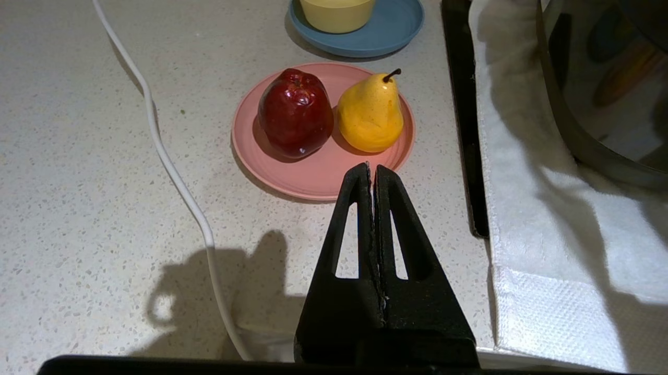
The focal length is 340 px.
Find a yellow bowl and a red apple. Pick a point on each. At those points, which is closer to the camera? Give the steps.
Yellow bowl: at (337, 16), depth ≈ 46.4 cm
Red apple: at (295, 116), depth ≈ 31.3 cm
Depths: 31.3 < 46.4
Answer: red apple
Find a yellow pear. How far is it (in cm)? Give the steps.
Pixel: (369, 111)
Edges: (368, 77), (372, 152)
Size in pixels = sqrt((372 - 368)^2 + (152 - 77)^2) = 75 px
Physical size ≈ 7.8 cm
Distance = focal length * physical size / size in pixels = 340 * 7.8 / 75 = 35.4 cm
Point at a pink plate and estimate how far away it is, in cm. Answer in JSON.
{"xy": [307, 178], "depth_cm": 36.0}
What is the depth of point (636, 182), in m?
0.334
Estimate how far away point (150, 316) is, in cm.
28.6
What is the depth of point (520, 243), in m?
0.327
